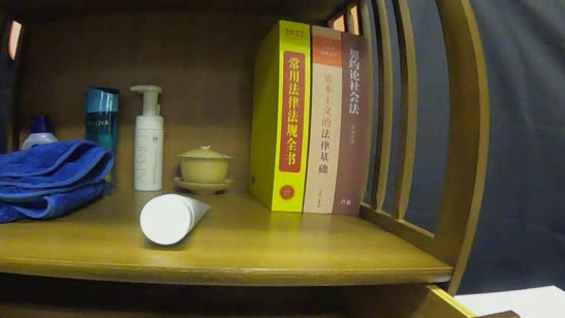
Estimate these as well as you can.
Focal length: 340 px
**Question:** Okay, the surface at x=159, y=150 versus the surface at x=1, y=237: which one's closer to the camera?
**Answer:** The surface at x=1, y=237.

**Question:** how much further back is the surface at x=412, y=154 compared to the surface at x=468, y=114
A rough figure will do.
**Answer:** ~97 mm.

**Question:** Is the surface at x=318, y=244 or the surface at x=494, y=197 the nearer one?
**Answer:** The surface at x=318, y=244.

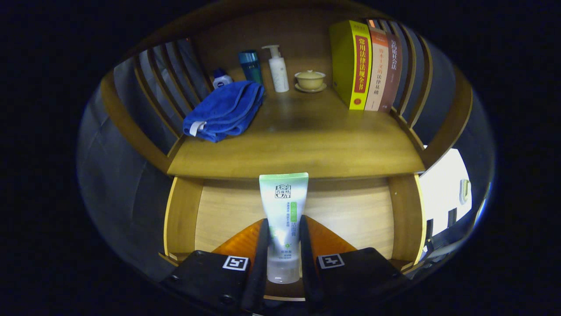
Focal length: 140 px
**Question:** Okay, the surface at x=217, y=80 versus the surface at x=328, y=131: which one's closer to the camera?
**Answer:** The surface at x=328, y=131.

**Question:** how much further back is the surface at x=343, y=163 compared to the surface at x=296, y=225
A rough figure will do.
**Answer:** ~93 mm.

**Question:** Is the surface at x=231, y=66 or the surface at x=230, y=113 the nearer one?
**Answer:** The surface at x=230, y=113.

